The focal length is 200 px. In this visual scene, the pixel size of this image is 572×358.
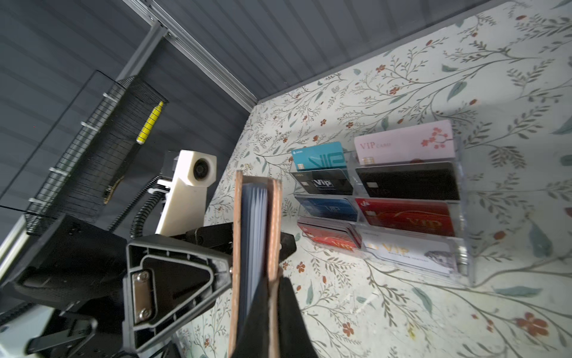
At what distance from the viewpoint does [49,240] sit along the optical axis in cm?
15.9

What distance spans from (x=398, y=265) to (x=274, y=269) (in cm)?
22.5

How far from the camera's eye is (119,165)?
46.7 cm

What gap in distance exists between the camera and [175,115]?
68.1cm

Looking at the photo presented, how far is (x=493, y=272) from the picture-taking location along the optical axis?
19.0cm

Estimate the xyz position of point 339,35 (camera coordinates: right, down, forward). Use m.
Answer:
(0.152, -0.309, 0.478)

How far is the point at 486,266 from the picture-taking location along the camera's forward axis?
195mm

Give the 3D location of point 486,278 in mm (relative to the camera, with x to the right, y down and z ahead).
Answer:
(202, 93, 192)

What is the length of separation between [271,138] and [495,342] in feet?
1.738

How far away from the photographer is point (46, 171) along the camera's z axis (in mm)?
486

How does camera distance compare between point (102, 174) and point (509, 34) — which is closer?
point (509, 34)

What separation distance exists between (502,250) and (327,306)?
0.201 metres

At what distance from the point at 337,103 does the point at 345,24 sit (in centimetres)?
16.5

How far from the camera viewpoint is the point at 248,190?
9.0 cm

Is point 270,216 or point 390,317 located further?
point 390,317

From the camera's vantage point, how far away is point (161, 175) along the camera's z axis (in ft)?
0.641

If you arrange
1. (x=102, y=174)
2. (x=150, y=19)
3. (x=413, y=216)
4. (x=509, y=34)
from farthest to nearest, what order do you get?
(x=150, y=19), (x=102, y=174), (x=509, y=34), (x=413, y=216)

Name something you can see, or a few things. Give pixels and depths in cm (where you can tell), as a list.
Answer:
- clear acrylic tiered rack (462,217)
- grey-blue pages (254,217): 8.9 cm
